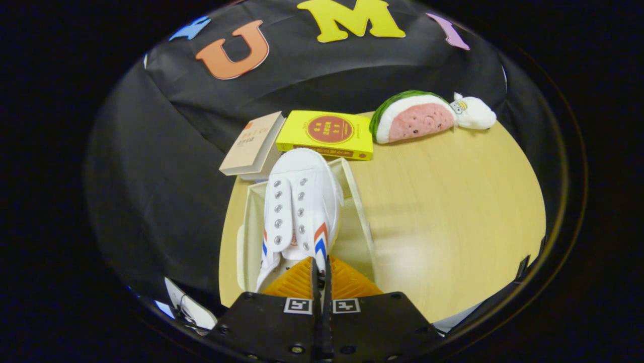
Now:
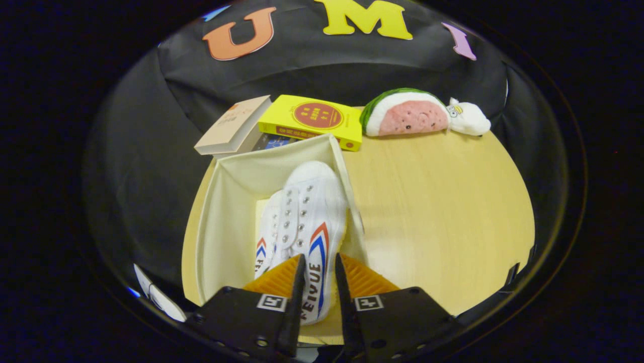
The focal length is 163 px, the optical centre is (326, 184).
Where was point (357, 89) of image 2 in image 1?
[363, 94]
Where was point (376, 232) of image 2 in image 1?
[391, 234]
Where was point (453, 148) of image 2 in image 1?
[461, 145]
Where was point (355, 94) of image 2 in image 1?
[362, 98]
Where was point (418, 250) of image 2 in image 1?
[429, 249]
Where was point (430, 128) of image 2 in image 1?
[437, 129]
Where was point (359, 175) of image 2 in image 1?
[374, 183]
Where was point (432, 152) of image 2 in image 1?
[441, 152]
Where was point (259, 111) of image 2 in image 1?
[275, 129]
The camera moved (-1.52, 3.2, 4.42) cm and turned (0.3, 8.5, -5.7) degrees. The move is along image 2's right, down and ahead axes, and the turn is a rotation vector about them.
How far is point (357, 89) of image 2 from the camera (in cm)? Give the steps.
Match in image 1: (363, 94)
Lens distortion: too large to triangulate
Depth ≈ 55.7 cm
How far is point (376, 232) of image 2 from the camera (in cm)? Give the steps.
Match in image 1: (391, 234)
Lens distortion: too large to triangulate
Depth ≈ 28.8 cm
